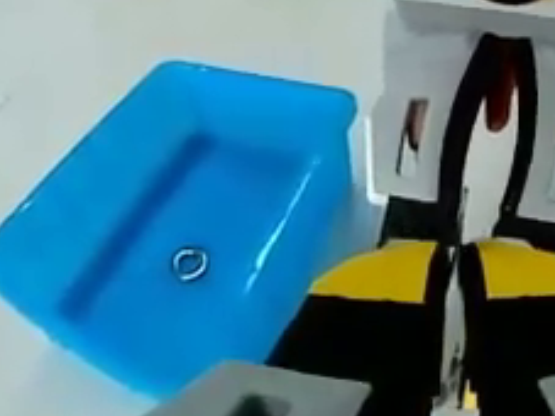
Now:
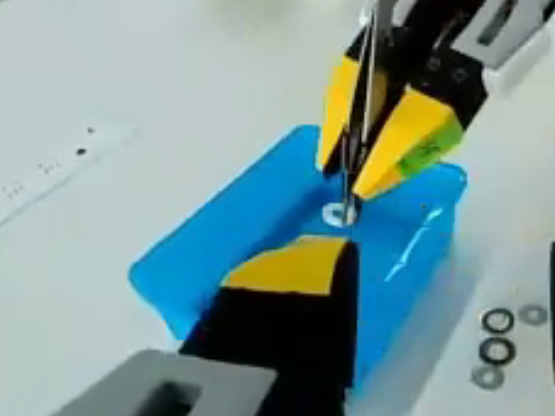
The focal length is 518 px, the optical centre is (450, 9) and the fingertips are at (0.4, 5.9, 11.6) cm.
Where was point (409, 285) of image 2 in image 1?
[303, 237]
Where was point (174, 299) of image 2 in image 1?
[34, 284]
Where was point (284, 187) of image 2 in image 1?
[155, 134]
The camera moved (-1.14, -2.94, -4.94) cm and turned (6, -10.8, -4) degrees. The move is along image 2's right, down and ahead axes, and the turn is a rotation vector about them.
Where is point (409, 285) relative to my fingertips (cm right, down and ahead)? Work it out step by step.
In image 1: (303, 237)
Lens distortion: too large to triangulate
Depth by eye ≈ 24.5 cm
Right of the camera ≈ -2.2 cm
Down from the camera ≈ 14.5 cm
Offset = (right, down, depth) - fingertips = (-2.2, 14.5, 24.5) - (0.4, 5.9, 11.6) = (-2.6, 8.6, 12.9) cm
Between the fingers? no
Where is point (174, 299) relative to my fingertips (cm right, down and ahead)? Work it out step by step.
In image 1: (34, 284)
Lens distortion: too large to triangulate
Depth by eye ≈ 21.8 cm
Right of the camera ≈ -14.9 cm
Down from the camera ≈ 15.7 cm
Offset = (right, down, depth) - fingertips = (-14.9, 15.7, 21.8) - (0.4, 5.9, 11.6) = (-15.3, 9.8, 10.2) cm
Between the fingers? no
